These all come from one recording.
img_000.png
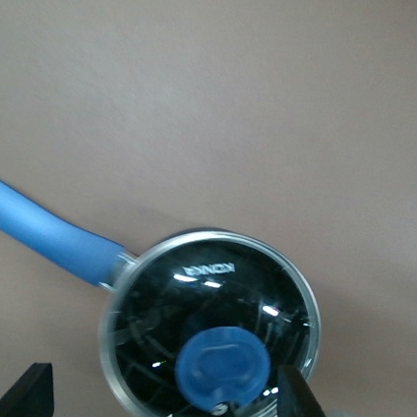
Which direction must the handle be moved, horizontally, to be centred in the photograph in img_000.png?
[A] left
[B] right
[B] right

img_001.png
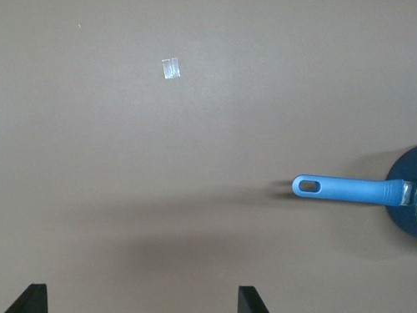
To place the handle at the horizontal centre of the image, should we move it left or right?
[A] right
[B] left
[B] left

